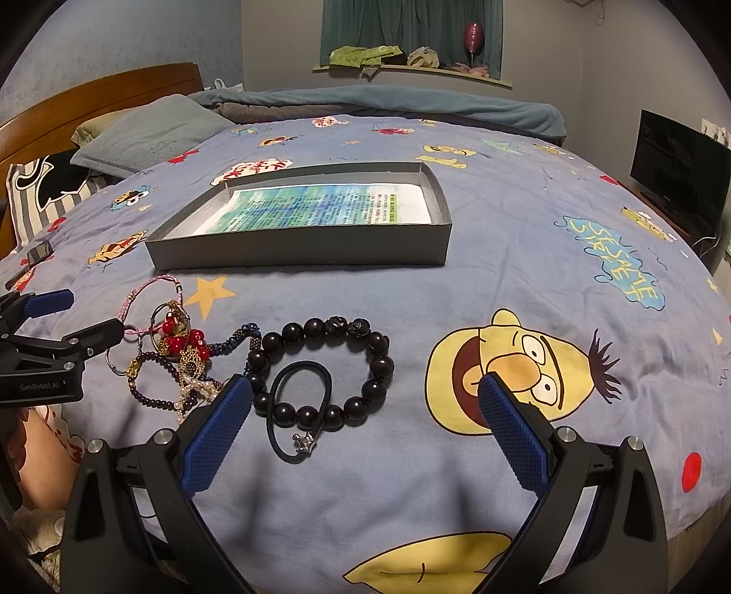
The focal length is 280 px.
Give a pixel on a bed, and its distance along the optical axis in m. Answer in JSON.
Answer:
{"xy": [525, 255], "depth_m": 0.230}

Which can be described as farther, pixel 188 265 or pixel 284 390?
pixel 188 265

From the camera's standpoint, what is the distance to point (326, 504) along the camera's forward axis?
4.75 inches

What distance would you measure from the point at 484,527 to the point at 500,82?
256.9 cm

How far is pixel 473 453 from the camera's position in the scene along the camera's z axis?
13.2 centimetres

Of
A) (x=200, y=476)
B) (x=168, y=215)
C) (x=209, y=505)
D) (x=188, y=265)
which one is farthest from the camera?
(x=168, y=215)

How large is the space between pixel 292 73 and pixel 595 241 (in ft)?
8.249

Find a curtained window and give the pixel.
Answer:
[411,23]

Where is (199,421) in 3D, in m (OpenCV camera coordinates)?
(-0.050, 0.038, 0.070)

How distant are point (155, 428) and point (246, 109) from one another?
54.64 inches

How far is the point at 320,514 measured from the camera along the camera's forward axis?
0.384 feet

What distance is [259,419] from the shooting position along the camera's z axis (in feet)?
0.510

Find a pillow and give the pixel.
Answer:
(146, 133)

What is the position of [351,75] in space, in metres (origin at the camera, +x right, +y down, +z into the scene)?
(-0.085, -1.803, 1.735)

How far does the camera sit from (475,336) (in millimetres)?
170

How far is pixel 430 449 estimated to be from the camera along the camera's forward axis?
0.451 ft

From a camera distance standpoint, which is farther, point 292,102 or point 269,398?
point 292,102

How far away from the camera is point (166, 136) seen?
2.299 ft

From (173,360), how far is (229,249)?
0.338ft

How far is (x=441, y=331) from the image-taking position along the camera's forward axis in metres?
0.174
